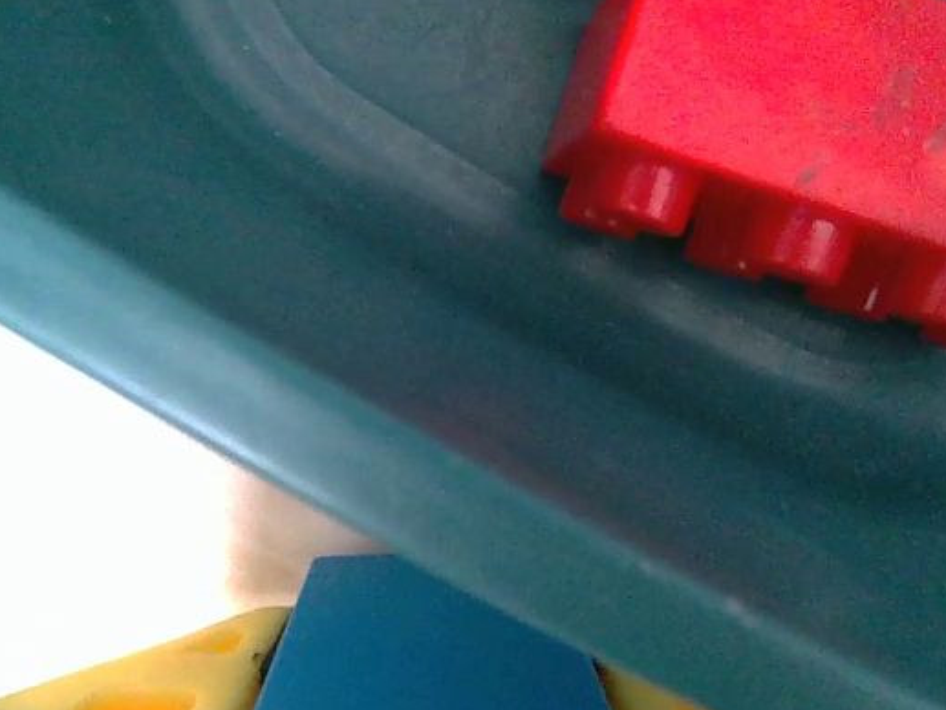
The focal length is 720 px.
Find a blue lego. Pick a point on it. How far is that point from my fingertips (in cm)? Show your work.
Where the fingertips would meet: at (435, 643), depth ≈ 9.3 cm
Blue lego: at (407, 692), depth ≈ 6.6 cm
Forward = object depth − fingertip depth = 6.6 − 9.3 = -2.7 cm
Right of the fingertips ≈ -0.3 cm
Down from the fingertips ≈ -0.6 cm
Total distance = √(forward² + right² + down²) = √((-2.7)² + (-0.3)² + (-0.6)²) = 2.8 cm
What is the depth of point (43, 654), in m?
0.105
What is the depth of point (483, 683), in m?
0.067
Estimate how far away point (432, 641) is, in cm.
7.5
